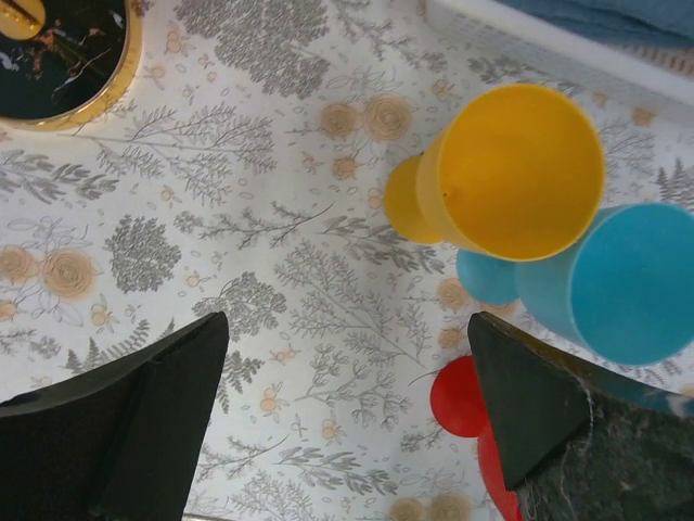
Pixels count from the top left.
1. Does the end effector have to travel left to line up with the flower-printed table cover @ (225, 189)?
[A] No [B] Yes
[B] Yes
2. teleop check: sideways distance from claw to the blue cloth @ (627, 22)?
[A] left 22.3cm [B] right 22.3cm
[B] right 22.3cm
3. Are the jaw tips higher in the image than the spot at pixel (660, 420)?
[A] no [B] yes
[B] yes
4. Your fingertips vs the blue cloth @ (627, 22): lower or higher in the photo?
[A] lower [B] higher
[A] lower
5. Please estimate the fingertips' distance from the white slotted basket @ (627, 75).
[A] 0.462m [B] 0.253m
[B] 0.253m
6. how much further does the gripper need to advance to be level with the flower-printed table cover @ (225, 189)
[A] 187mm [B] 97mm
[A] 187mm
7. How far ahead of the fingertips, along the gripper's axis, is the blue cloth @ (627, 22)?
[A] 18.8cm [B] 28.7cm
[B] 28.7cm
